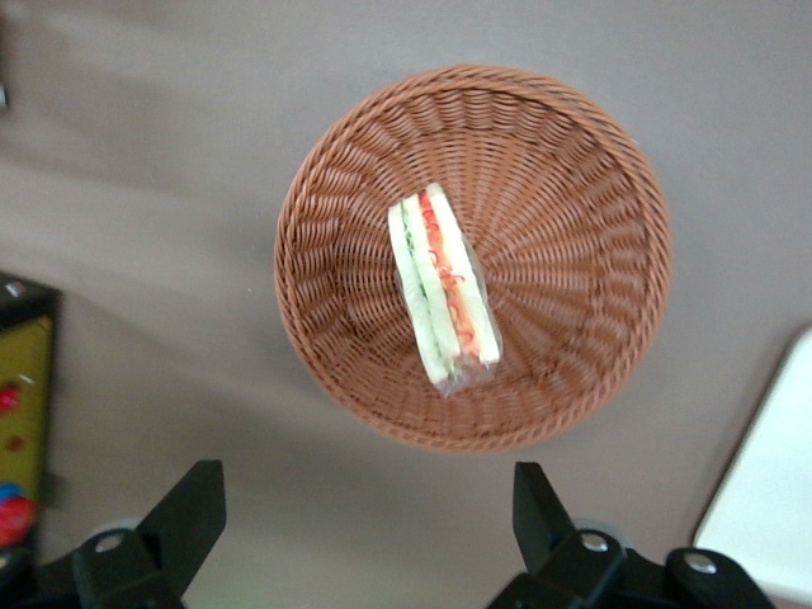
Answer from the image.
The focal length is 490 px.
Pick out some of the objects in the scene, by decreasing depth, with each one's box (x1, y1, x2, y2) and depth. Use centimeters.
yellow black control box: [0, 273, 60, 505]; 41.6 cm
brown wicker basket: [275, 66, 670, 452]; 38.6 cm
wrapped sandwich: [388, 184, 501, 396]; 31.3 cm

